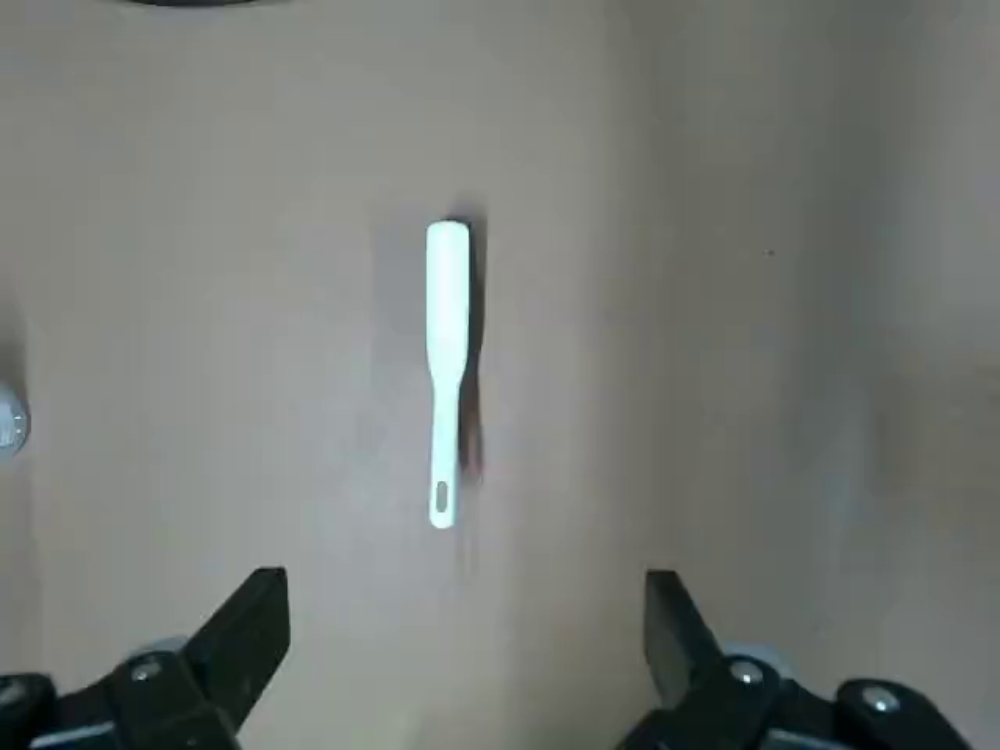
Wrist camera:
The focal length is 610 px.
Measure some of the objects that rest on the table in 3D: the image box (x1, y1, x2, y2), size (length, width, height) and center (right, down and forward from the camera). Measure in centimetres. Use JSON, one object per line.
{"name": "white plastic spatula", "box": [427, 220, 470, 528], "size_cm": [26.8, 3.8, 8.1], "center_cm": [-5.0, -0.4, 56.9]}

